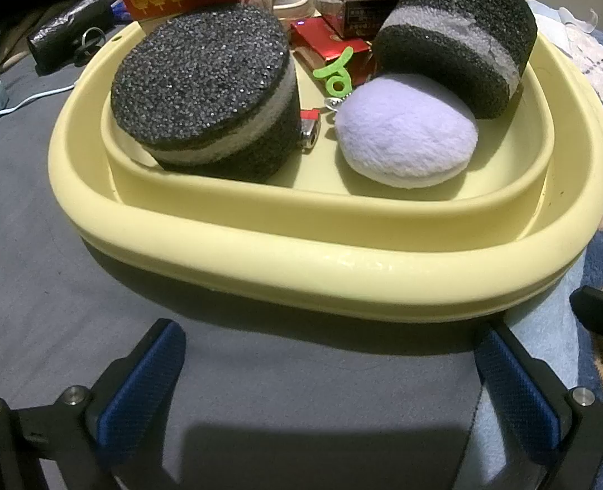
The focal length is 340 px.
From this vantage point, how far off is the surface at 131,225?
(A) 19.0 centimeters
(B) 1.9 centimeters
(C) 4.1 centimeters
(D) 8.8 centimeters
(D)
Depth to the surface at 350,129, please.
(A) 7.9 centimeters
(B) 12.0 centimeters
(B)
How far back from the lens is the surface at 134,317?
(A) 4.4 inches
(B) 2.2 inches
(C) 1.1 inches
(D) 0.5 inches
(A)
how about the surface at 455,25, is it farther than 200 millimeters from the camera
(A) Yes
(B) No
(B)
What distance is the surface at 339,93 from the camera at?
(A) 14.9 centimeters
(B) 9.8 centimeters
(A)
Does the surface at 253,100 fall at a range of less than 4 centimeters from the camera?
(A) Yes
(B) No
(B)
